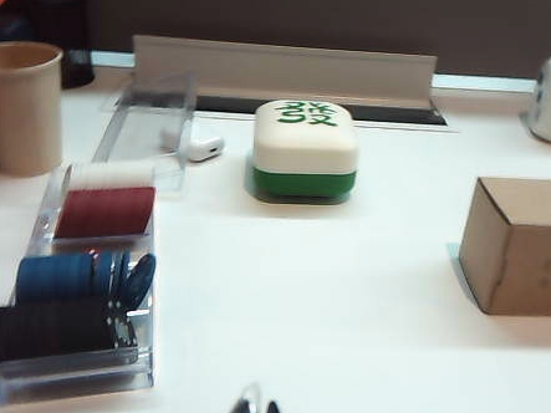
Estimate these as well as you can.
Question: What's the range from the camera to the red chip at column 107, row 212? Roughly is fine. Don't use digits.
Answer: Thirty-seven centimetres.

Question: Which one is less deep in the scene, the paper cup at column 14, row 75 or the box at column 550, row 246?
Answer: The box.

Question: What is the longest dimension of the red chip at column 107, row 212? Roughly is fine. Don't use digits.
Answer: Six centimetres.

